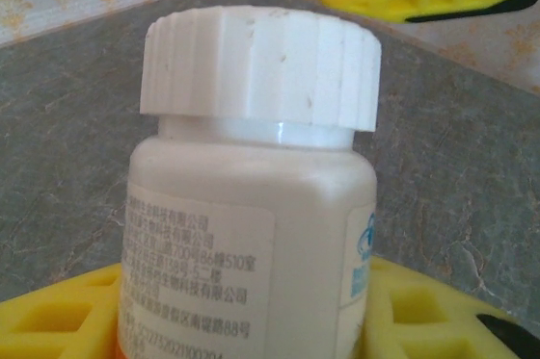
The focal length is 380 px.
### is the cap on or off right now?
The cap is on.

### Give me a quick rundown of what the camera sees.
A white plastic bottle with a ribbed cap and a label printed in Chinese fills the middle of the view. Yellow gripper fingers with cut-out holes sit on either side of it near the bottom. Behind it is a grey, marbled surface, with a pale patterned area and another yellow item at the top edge.

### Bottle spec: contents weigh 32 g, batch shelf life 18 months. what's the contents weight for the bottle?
The contents weigh 32 g.

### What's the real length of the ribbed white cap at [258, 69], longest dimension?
0.040 m.

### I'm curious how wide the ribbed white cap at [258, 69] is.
0.016 m.

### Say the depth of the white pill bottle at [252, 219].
0.051 m.

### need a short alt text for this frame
Close-up of a white capped bottle between yellow gripper fingers, against a grey marbled surface.

